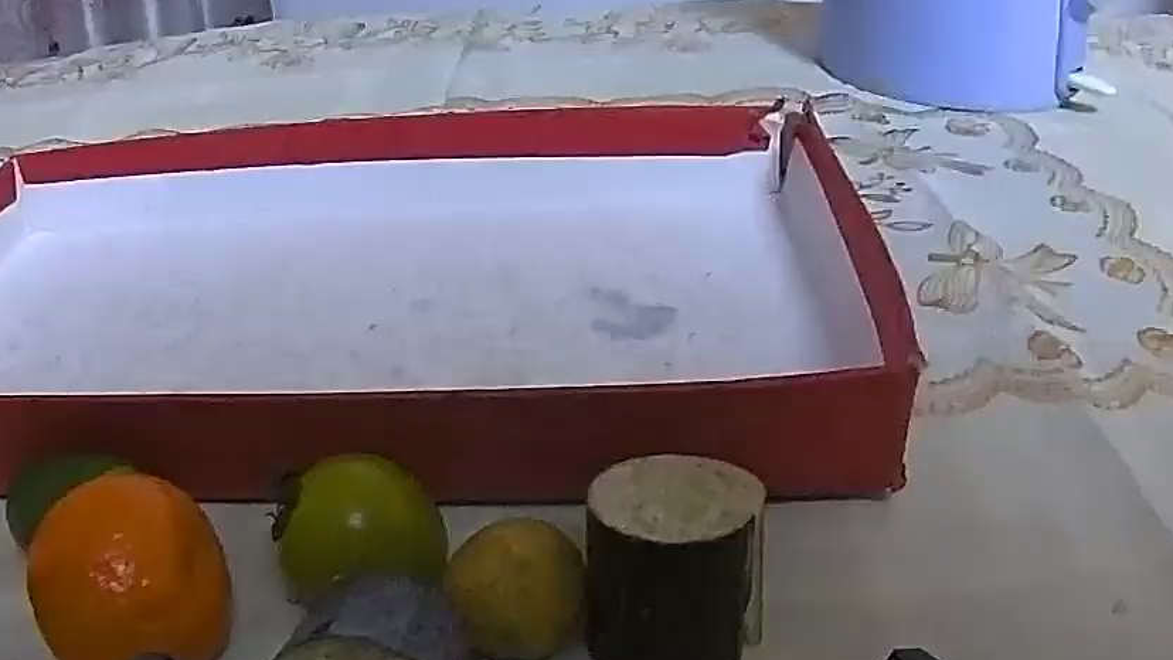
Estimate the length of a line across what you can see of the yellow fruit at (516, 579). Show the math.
True size ≈ 2.8 cm
Opposite edges: (491, 525), (552, 654)
Apparent size = sqrt((552 - 491)^2 + (654 - 525)^2) = 143 px
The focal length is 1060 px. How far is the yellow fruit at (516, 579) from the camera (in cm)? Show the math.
Depth = focal length * true size / apparent size = 1060 * 2.8 / 143 = 20.8 cm
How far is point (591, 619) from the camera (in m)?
0.20
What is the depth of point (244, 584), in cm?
22.7
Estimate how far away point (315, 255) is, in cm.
36.6
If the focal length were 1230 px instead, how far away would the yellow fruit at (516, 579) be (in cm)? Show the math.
Depth = focal length * true size / apparent size = 1230 * 2.8 / 143 = 24.1 cm
